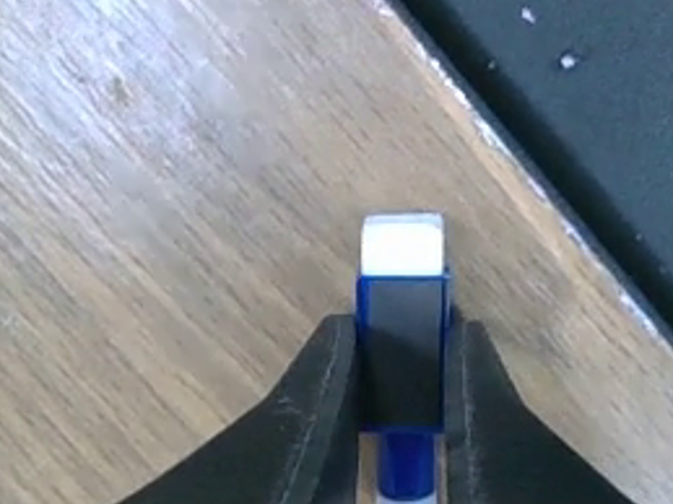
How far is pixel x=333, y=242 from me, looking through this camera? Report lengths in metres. 0.152 m
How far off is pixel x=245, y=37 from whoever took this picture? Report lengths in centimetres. 14.9 cm
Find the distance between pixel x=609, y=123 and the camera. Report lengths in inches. 5.8 in
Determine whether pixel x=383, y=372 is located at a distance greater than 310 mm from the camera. Nope
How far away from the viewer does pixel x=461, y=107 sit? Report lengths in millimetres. 148 mm
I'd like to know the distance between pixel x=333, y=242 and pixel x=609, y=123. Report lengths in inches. 1.8 in
